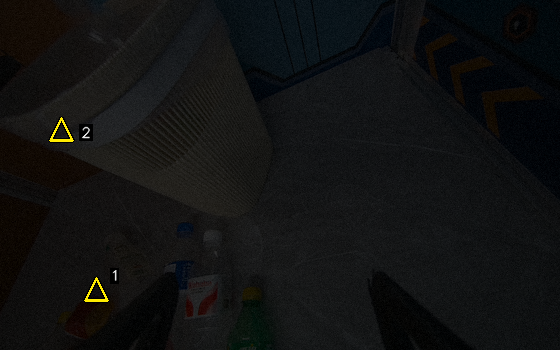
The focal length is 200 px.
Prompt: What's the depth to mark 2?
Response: 152 mm

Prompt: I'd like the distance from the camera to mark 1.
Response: 435 mm

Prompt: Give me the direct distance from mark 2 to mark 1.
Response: 458 mm

